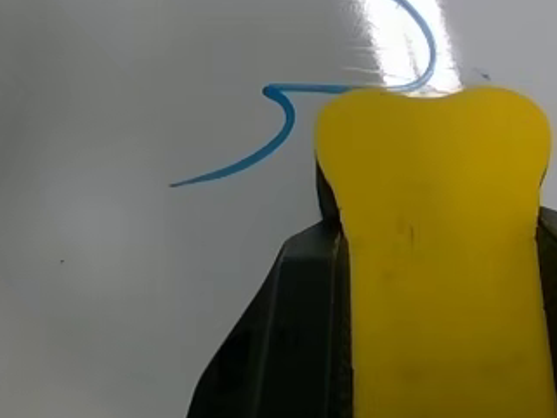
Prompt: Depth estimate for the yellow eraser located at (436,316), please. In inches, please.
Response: 3.1

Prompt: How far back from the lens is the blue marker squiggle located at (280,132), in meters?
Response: 0.124

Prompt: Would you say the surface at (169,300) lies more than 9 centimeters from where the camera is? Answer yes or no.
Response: yes

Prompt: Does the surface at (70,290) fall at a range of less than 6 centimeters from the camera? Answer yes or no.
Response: no

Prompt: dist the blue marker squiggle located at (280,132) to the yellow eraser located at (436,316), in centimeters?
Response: 5.5

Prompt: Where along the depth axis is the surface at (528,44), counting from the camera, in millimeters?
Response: 121

